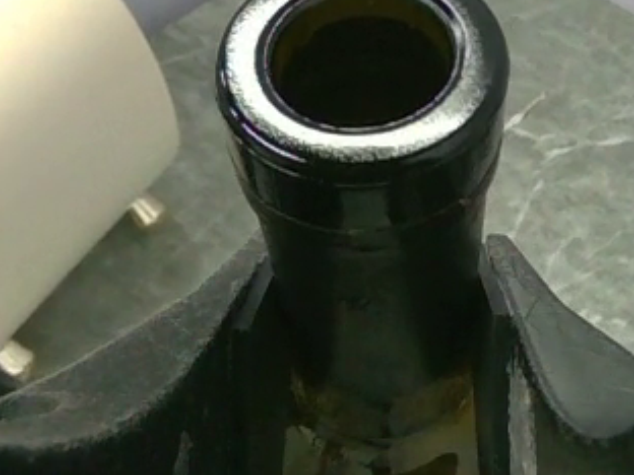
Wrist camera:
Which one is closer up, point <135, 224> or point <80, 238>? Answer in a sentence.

Point <80, 238> is the nearer one.

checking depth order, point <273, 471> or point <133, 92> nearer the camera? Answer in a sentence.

The closer one is point <273, 471>.

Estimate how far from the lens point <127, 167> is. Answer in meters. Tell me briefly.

Estimated at 0.524 m.

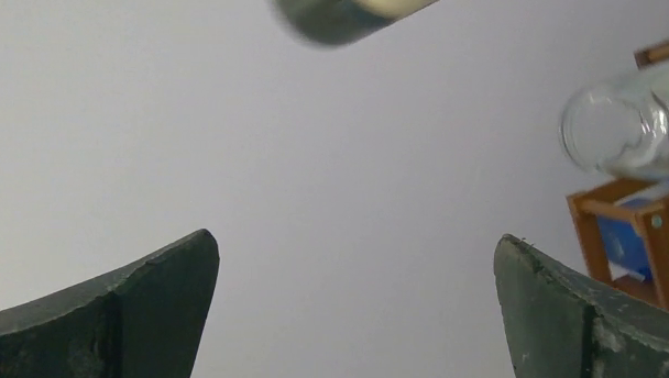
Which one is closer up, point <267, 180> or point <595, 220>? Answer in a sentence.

Point <595, 220> is the nearer one.

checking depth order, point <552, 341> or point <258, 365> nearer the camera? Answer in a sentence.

The closer one is point <552, 341>.

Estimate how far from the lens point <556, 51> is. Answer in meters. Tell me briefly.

Estimated at 0.600 m.

